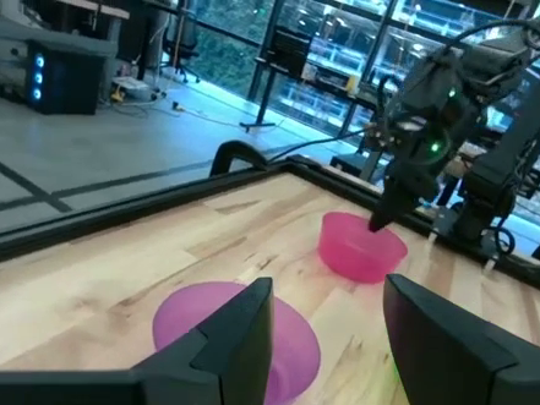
- fingertips to the pink bowl located at 361,252, forward component along the gripper's axis only? Tell me briefly.
- Around 34.4 cm to go.
- Looking at the gripper, is the pink bowl located at 361,252 off to its left or its right? Tell me briefly.
- I'm going with right.
